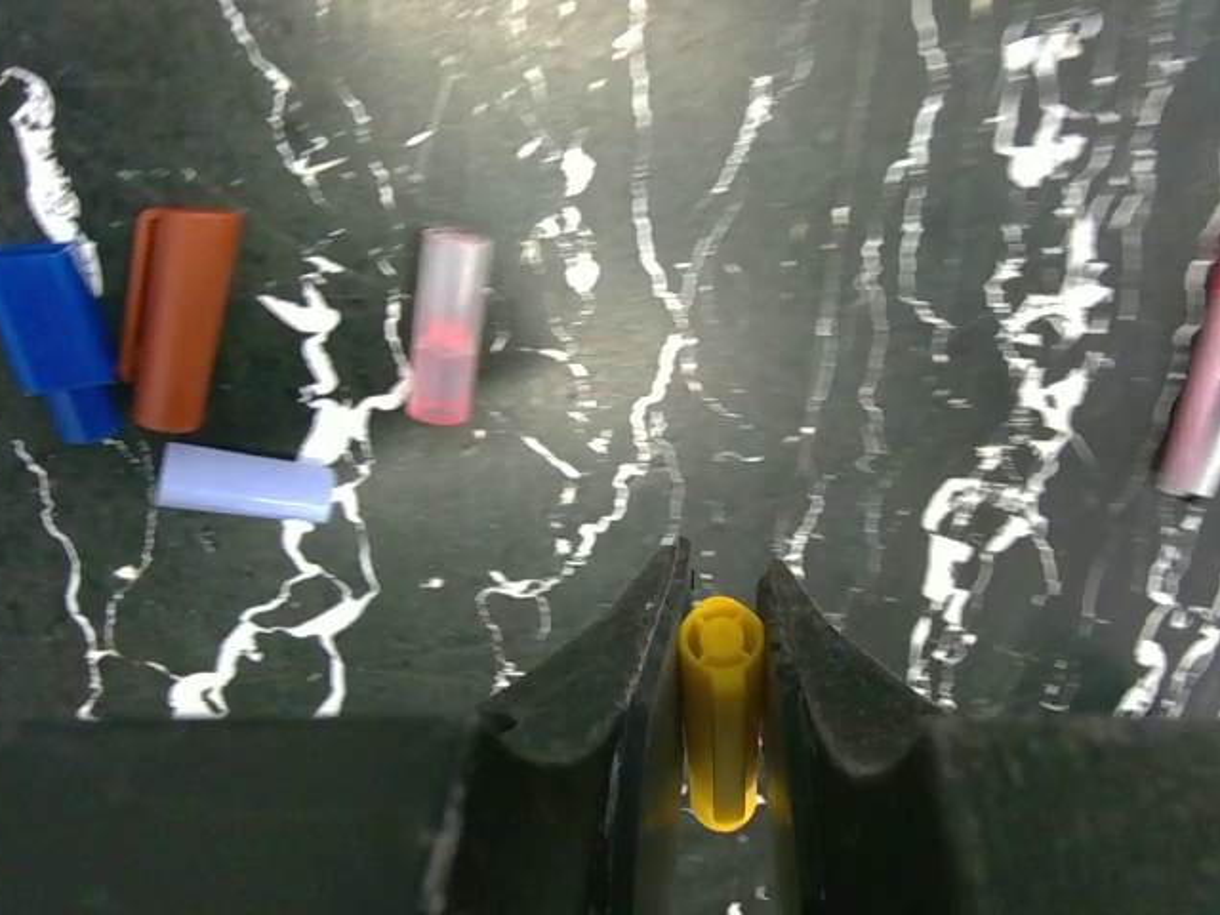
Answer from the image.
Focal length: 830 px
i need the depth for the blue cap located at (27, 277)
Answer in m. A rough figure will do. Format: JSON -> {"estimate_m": 0.13}
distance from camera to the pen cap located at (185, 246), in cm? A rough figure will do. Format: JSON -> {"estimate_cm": 14}
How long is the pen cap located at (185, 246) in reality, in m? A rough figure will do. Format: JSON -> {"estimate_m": 0.04}
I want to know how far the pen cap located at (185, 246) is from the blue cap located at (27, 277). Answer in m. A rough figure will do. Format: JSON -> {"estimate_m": 0.02}
